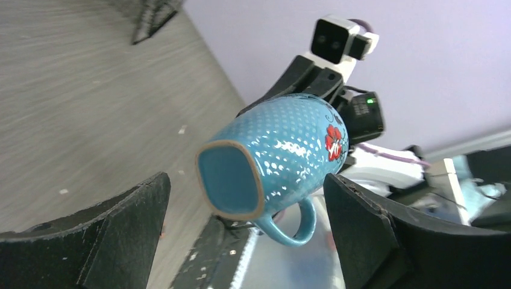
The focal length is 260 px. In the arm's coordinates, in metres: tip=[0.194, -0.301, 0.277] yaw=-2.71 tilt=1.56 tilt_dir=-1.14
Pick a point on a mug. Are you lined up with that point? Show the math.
Mug: pixel (277, 156)
Where the gripper would land if it went straight down: (52, 258)
Error right in the image ≈ 0.001 m
Error up in the image ≈ 0.007 m
Image right, in the arm's axes = (cos(yaw), sin(yaw)) = (cos(-2.71), sin(-2.71)) = (-0.908, -0.418)
Image up, in the arm's axes = (-sin(yaw), cos(yaw)) = (0.418, -0.908)
Move = error right × image right + error up × image up = 0.001 × (-0.908, -0.418) + 0.007 × (0.418, -0.908) = (0.002, -0.007) m
Goal = tip + move = (0.194, -0.301) + (0.002, -0.007) = (0.196, -0.308) m
Distance to move = √(0.002² + (-0.007)²) = 0.007 m
Lined up (within 0.02 m)? 0.007 < 0.02, so yes
